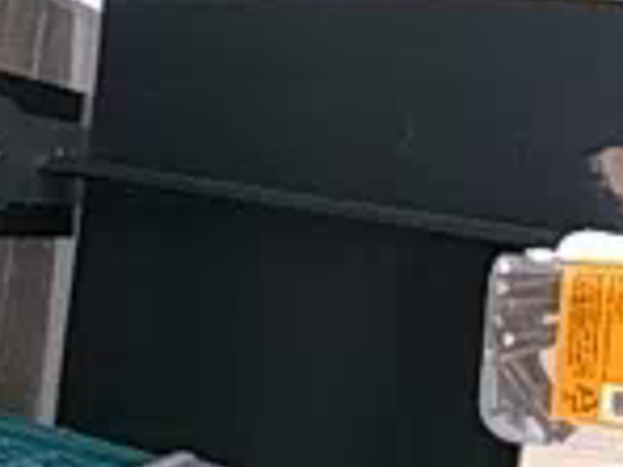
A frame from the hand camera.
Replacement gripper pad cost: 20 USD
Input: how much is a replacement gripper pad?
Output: A replacement gripper pad costs 20 USD.
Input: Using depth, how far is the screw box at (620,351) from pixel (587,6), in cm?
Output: 19.2 centimetres
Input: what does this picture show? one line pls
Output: A blurry close-up of a big dark surface with a clear, orange-labelled container of small dark pieces at the right edge.
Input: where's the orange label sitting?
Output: on the clear plastic container
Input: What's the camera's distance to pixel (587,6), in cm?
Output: 40.8 centimetres
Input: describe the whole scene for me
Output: A large dark panel fills most of the frame, with a thin dark bar running across it at a slight slant. At the right edge there's a clear plastic container with an orange label and dark, elongated pieces inside. Greyish wood-like strips show on the left, and something teal pokes in at the bottom left corner.
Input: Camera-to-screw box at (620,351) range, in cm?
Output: 28.0 centimetres
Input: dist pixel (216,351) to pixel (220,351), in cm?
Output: 0.3 centimetres
